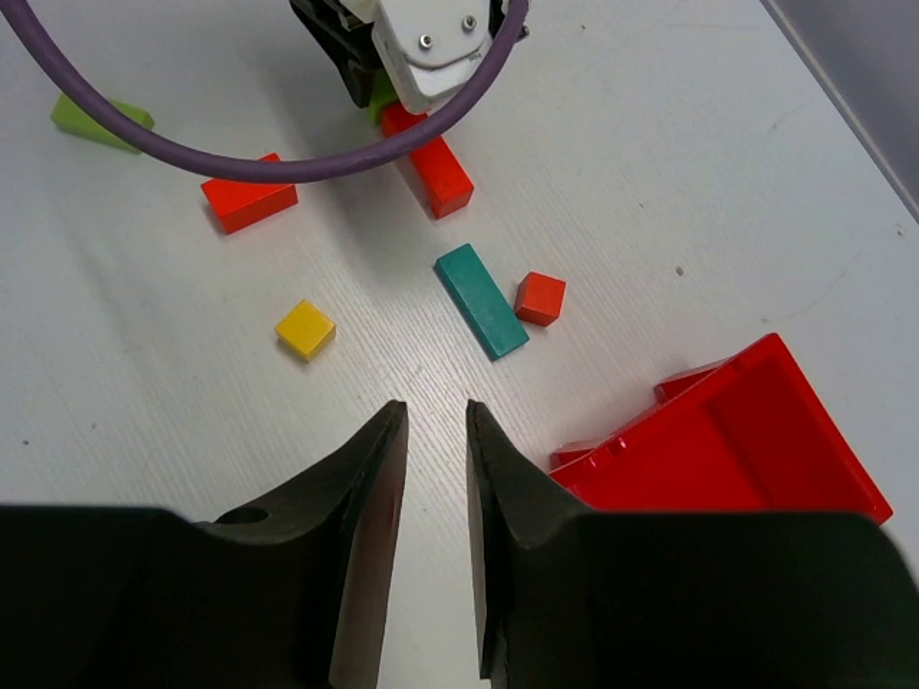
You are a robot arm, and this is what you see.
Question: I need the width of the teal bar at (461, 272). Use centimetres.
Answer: 2.8 centimetres

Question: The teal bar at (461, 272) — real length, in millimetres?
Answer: 74 millimetres

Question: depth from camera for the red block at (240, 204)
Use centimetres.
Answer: 33.4 centimetres

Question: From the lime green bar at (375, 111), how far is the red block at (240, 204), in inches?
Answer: 4.3 inches

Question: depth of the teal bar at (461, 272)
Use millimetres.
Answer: 362 millimetres

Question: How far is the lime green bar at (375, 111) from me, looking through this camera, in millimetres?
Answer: 370 millimetres

